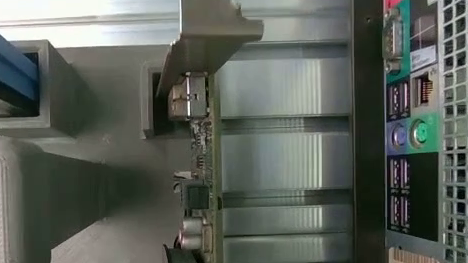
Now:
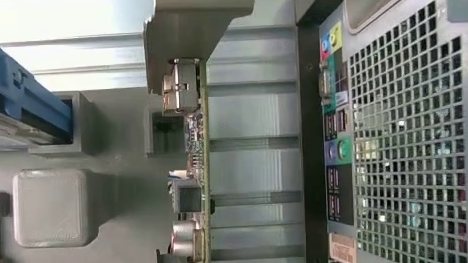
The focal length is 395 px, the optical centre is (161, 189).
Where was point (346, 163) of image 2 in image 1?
[426, 151]
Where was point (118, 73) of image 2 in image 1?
[111, 26]
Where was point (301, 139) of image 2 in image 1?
[353, 120]
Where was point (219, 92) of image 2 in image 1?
[242, 55]
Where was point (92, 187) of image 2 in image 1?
[40, 176]
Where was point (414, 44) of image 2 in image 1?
out of view
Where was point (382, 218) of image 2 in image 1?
out of view
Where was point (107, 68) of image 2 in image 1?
[93, 21]
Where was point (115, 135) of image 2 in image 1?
[102, 110]
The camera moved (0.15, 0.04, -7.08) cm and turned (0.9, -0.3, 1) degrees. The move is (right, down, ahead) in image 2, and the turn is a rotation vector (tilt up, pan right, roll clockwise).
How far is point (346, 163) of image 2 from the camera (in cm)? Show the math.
Match in image 1: (426, 151)
Lens distortion: small
With the camera's turn undone = (426, 151) rotated by (-0.9, 0.3, -1) degrees = (428, 152)
Parallax in x = 428 - 346 = 82 px
Pixels from centre = 428 - 161 = 267 px
Depth = (focal length * move right - pixels from centre * move ahead) / parallax = (395 * 0.15 - 267 * (-7.08)) / 82 = (59.25 - (-1890.36)) / 82 = 1949.61 / 82 = 23.8 cm
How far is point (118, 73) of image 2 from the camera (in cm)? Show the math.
Match in image 1: (111, 26)
Lens distortion: small
With the camera's turn undone = (111, 26) rotated by (-0.9, 0.3, -1) degrees = (111, 34)
Parallax in y = 34 - 73 = -39 px
Pixels from centre = 34 - 189 = -155 px
Depth = (focal length * move down - pixels from centre * move ahead) / parallax = (395 * 0.04 - (-155) * (-7.08)) / (-39) = (15.8 - 1097.4) / (-39) = -1081.6 / (-39) = 27.7 cm
